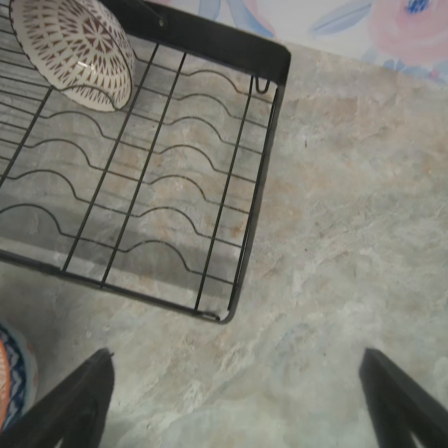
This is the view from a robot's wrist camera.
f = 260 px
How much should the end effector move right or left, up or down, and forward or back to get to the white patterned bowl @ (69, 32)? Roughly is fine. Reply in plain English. 18 cm to the left, 12 cm up and 26 cm forward to reach the white patterned bowl @ (69, 32).
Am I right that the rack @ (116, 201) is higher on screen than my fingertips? Yes.
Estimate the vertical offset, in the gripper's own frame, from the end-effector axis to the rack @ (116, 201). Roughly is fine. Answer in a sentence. The up/down offset of the rack @ (116, 201) from the tool axis, in gripper coordinates, is 3 cm down.
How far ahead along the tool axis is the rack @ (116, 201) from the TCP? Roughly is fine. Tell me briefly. About 20 cm.
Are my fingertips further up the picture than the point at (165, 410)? Yes.
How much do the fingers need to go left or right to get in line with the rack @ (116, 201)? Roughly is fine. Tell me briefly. Probably 14 cm to the left.
